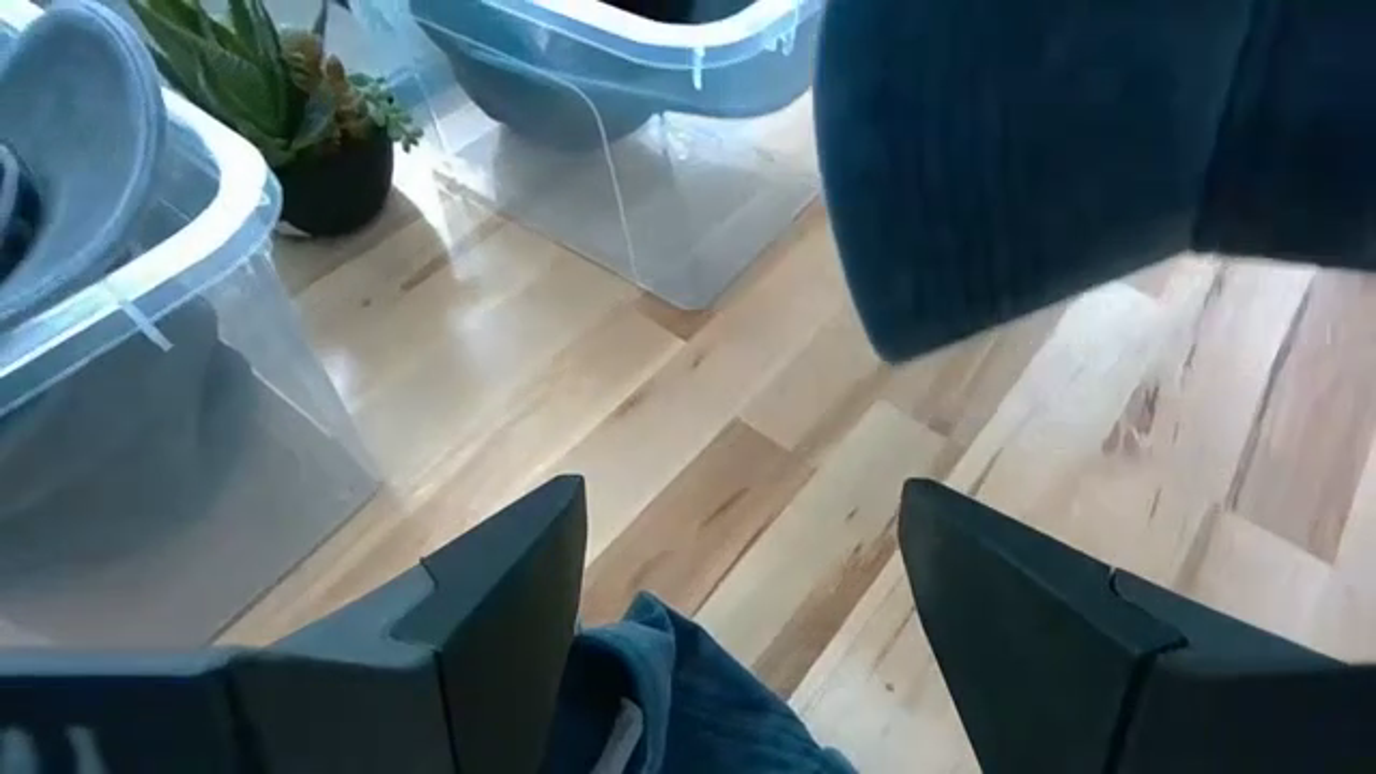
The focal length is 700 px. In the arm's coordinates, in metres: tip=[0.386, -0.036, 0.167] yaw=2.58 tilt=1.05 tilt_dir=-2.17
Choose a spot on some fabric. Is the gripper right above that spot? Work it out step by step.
Fabric: pixel (719, 727)
Going straight down, the gripper lands at: (700, 742)
Error right in the image ≈ 0.006 m
Error up in the image ≈ 0.005 m
Image right, in the arm's axes = (cos(yaw), sin(yaw)) = (cos(2.58), sin(2.58)) = (-0.846, 0.533)
Image up, in the arm's axes = (-sin(yaw), cos(yaw)) = (-0.533, -0.846)
Move = error right × image right + error up × image up = 0.006 × (-0.846, 0.533) + 0.005 × (-0.533, -0.846) = (-0.008, -0.001) m
Goal = tip + move = (0.386, -0.036) + (-0.008, -0.001) = (0.378, -0.037) m
Distance to move = √((-0.008)² + (-0.001)²) = 0.008 m
Lined up (within 0.02 m)? 0.008 < 0.02, so yes
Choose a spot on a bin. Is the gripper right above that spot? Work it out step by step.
Bin: pixel (188, 471)
Going straight down, the gripper lands at: (700, 742)
Error right in the image ≈ -0.193 m
Error up in the image ≈ 0.090 m
Image right, in the arm's axes = (cos(yaw), sin(yaw)) = (cos(2.58), sin(2.58)) = (-0.846, 0.533)
Image up, in the arm's axes = (-sin(yaw), cos(yaw)) = (-0.533, -0.846)
Move = error right × image right + error up × image up = -0.193 × (-0.846, 0.533) + 0.090 × (-0.533, -0.846) = (0.115, -0.179) m
Goal = tip + move = (0.386, -0.036) + (0.115, -0.179) = (0.501, -0.215) m
Distance to move = √(0.115² + (-0.179)²) = 0.213 m
Lined up (within 0.02 m)? 0.213 ≥ 0.02, so no
